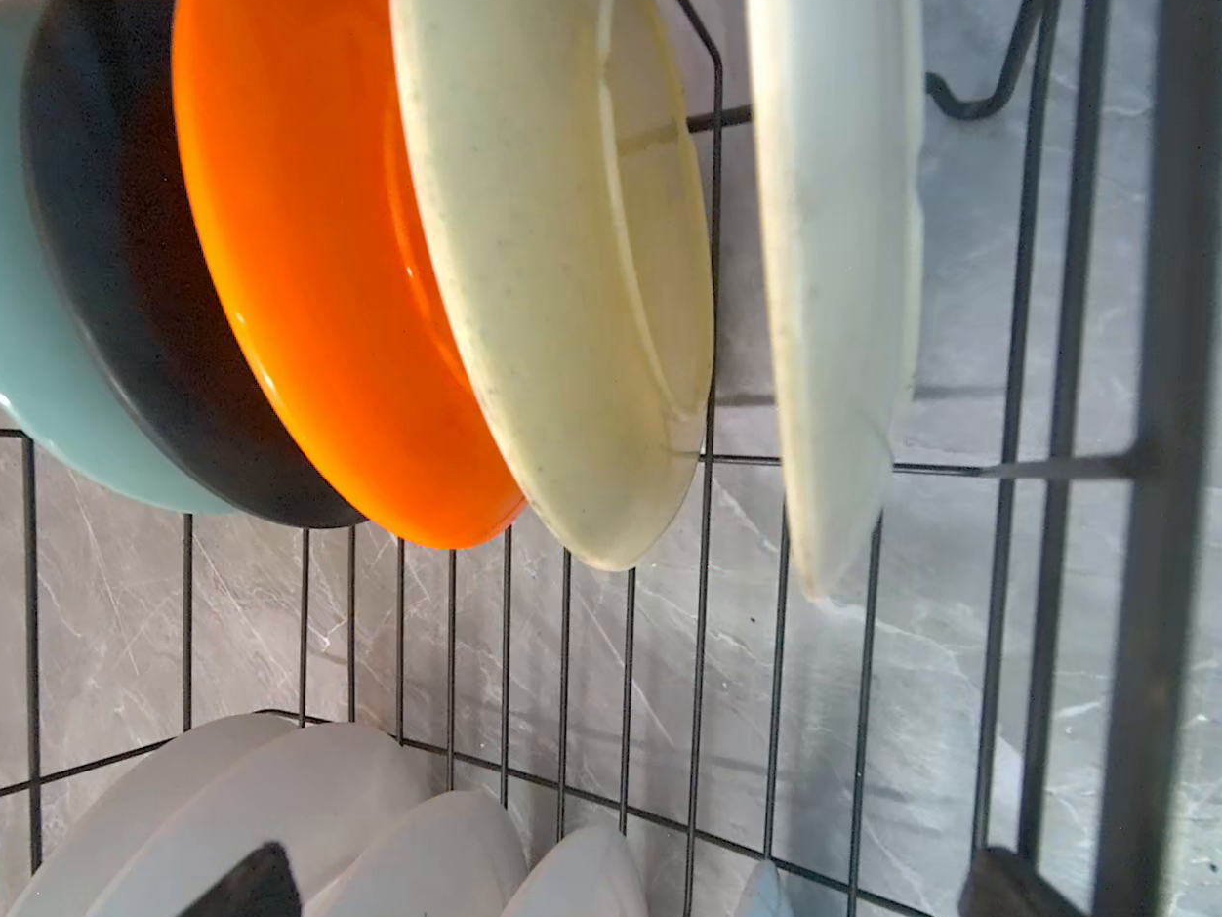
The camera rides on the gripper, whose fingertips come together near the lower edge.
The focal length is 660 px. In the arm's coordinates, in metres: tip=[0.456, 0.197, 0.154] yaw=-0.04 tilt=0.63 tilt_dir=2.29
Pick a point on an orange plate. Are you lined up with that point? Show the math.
Orange plate: at (285, 95)
Where the gripper would land if lowered straight down: (818, 657)
Offset right in the picture: about -0.063 m
Offset up in the picture: about 0.117 m
Picture right, in the arm's axes = (cos(yaw), sin(yaw)) = (cos(-0.04), sin(-0.04)) = (0.999, -0.040)
Picture up, in the arm's axes = (-sin(yaw), cos(yaw)) = (0.040, 0.999)
Move = offset right * picture right + offset up * picture up = -0.063 * (0.999, -0.040) + 0.117 * (0.040, 0.999) = (-0.058, 0.119) m
Goal = tip + move = (0.456, 0.197) + (-0.058, 0.119) = (0.398, 0.316) m
Length of the move = sqrt((-0.058)^2 + 0.119^2) = 0.132 m
Lined up (within 0.02 m)? 0.132 >= 0.02, so no
